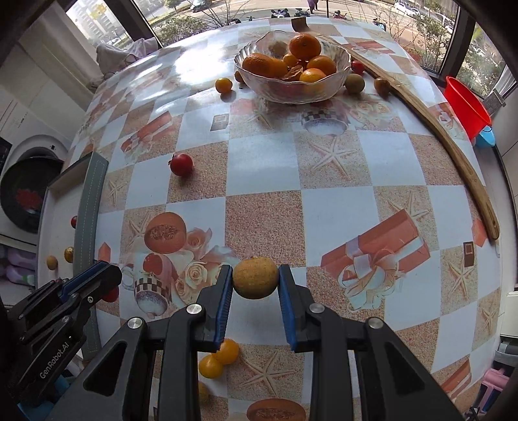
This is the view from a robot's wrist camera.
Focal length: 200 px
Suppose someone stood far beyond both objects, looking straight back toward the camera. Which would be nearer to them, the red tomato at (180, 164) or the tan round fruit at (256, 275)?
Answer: The red tomato
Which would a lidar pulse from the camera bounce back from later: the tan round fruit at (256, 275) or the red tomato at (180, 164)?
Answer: The red tomato
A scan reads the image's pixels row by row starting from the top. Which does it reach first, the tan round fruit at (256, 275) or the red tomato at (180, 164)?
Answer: The red tomato
